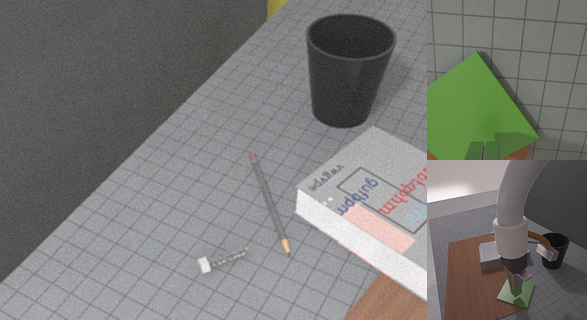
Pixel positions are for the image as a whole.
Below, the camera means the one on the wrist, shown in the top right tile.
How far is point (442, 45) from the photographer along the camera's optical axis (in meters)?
0.107

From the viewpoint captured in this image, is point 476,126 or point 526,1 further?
point 476,126

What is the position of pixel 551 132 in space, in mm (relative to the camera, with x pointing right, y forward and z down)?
(36, 129, 43)

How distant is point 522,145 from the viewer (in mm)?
125

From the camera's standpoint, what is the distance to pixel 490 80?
0.355ft

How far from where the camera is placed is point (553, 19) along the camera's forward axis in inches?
4.04

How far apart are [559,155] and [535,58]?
0.089 metres

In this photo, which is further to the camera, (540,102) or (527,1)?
(540,102)

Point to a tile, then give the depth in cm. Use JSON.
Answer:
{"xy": [466, 113], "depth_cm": 11.6}

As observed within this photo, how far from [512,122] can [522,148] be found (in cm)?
3.0

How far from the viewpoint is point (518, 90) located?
0.386 feet

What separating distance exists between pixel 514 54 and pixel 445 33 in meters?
0.049

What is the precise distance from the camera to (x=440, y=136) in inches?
4.82

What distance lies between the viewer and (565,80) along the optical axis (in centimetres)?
11.6

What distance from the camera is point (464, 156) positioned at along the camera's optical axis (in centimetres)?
12.8

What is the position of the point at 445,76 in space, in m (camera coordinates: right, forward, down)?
(-0.043, 0.107, -0.003)

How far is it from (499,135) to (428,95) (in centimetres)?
6.2

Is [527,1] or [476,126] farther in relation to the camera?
[476,126]
